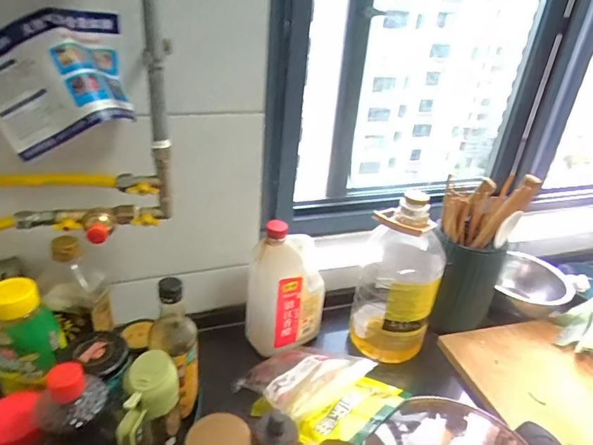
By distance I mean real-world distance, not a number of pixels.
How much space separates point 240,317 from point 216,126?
359 mm

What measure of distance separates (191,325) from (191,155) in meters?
0.361

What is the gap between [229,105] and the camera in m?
0.880

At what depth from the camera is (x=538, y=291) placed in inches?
39.40

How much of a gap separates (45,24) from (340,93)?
1.693ft

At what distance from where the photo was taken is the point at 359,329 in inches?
32.66

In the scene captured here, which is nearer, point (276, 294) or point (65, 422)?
point (65, 422)

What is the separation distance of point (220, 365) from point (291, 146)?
17.77 inches

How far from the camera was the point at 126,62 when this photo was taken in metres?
0.606

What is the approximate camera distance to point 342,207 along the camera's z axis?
102.6 centimetres

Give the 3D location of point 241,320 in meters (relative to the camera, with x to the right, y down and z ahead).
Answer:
(-0.105, 0.189, 0.858)

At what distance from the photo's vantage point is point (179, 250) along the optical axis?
997 mm

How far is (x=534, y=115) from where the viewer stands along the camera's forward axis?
1030 mm

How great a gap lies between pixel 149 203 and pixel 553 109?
95.4 cm

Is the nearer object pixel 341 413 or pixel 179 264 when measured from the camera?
pixel 341 413

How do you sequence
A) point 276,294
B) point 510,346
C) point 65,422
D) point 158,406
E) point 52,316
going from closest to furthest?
1. point 65,422
2. point 158,406
3. point 52,316
4. point 276,294
5. point 510,346

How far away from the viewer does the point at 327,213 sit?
0.990 m

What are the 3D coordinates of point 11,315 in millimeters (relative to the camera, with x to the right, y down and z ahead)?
(-336, 110, 526)

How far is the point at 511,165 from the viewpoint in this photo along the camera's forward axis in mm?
1133

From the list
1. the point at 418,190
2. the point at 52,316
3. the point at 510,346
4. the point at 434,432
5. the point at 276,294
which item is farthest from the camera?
the point at 418,190

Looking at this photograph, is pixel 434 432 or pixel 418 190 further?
pixel 418 190

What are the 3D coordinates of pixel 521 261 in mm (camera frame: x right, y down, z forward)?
(517, 90, 1024)

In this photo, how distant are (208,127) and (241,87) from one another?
116mm
